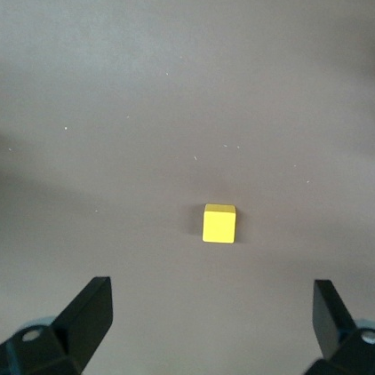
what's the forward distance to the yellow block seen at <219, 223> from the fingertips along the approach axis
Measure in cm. about 37.1 cm
